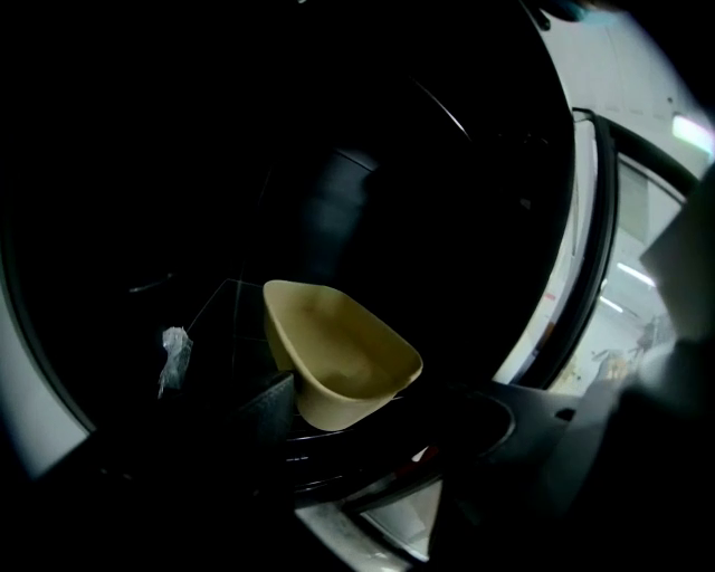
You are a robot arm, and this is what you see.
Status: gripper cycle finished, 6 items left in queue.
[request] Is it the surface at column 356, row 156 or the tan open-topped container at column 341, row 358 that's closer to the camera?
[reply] The tan open-topped container at column 341, row 358.
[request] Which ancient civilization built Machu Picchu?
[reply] Machu Picchu was built by the Inca in the 15th century.
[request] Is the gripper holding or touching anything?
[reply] It seems to be holding or touching an open-topped tan container, though the dark image makes the contact hard to see.
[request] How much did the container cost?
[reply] I can't tell what it cost from a photo.
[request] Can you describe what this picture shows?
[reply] It is a wide-angle view of a very dark space with a pale yellowish-tan, open-topped container near the middle, a small crumpled-looking whitish item to its left, and a brighter room visible at the right.
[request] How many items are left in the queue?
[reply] There are 6 items left in the queue.
